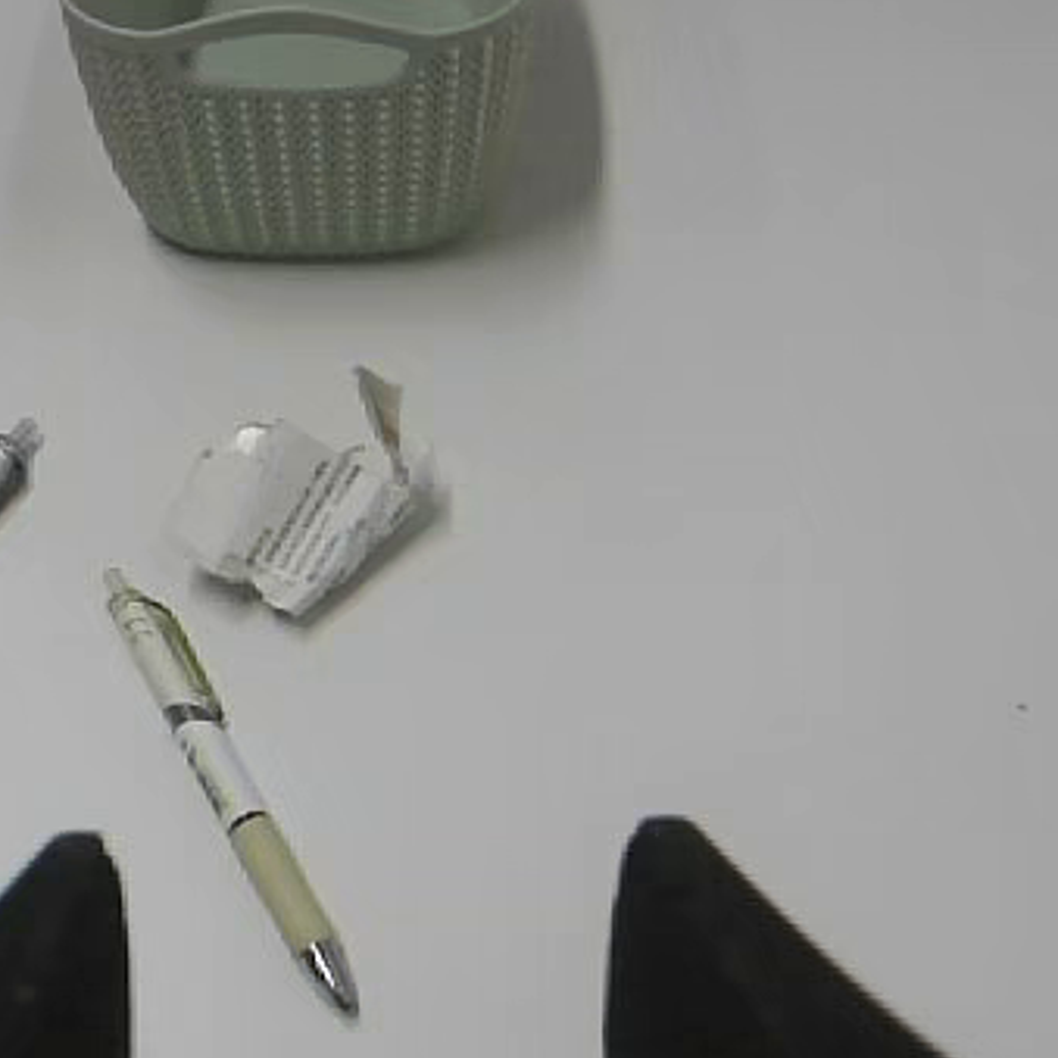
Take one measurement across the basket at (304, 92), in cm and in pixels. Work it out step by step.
Actual size ≈ 13.4 cm
Opposite edges: (88, 95), (519, 95)
Apparent size = 519 - 88 = 431 px
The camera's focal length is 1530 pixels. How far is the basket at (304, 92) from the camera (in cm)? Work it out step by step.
Depth = focal length · actual size / apparent size = 1530 · 13.4 / 431 = 47.6 cm
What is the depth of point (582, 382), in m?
0.480
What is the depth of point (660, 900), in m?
0.104
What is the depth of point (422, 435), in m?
0.469
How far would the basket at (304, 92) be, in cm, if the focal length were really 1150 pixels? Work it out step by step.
Depth = focal length · actual size / apparent size = 1150 · 13.4 / 431 = 35.8 cm
